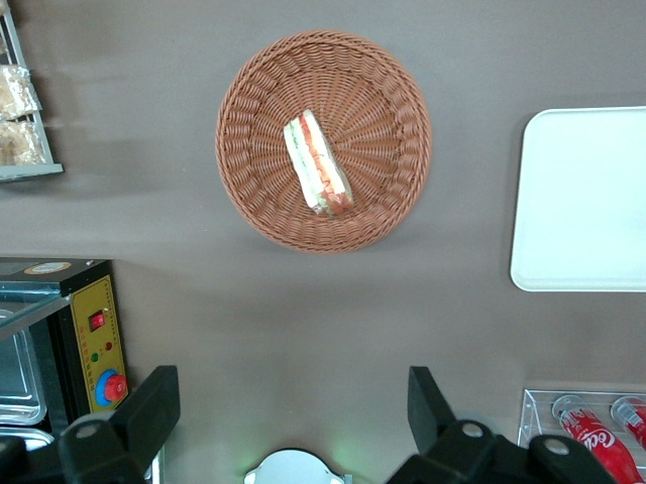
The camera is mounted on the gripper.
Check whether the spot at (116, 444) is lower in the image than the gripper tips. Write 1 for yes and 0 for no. 1.
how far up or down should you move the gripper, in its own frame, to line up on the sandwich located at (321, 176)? Move 8.4 centimetres up.
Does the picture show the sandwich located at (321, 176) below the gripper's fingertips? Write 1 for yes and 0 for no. 0.
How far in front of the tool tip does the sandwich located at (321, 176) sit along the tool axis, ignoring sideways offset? Looks like 33.6 centimetres.
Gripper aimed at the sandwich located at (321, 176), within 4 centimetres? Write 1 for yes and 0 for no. 0
